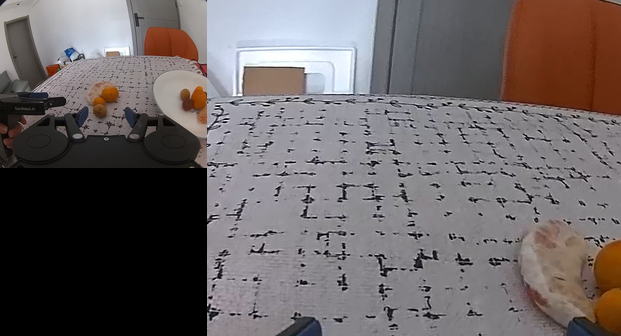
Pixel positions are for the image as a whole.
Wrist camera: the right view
What's the z-distance of the orange chair located at 599,55 from the camera? In millimeters, please. No need to be exact.
820 millimetres
Camera-to-patterned cloth located at 334,190 range? In millimeters, please. No need to be exact.
303 millimetres
I'd like the distance from the camera to the spot at 618,304. In millimeters, please. No need to be exact.
198 millimetres
How far is the spot at 389,305 from me, looking through this camera? In millimeters, please. No need to be exact.
212 millimetres
Estimate the distance that separates the spot at 402,159 and the orange chair located at 599,55. In millimeters, please. No need to be exact.
640 millimetres
So how far is the spot at 361,241 from the patterned cloth located at 334,190? In millimeters, please. No need to be exact.
63 millimetres
How far into the scene is the spot at 461,192, counting from the camera? In millimeters, please. No need to be exact.
311 millimetres
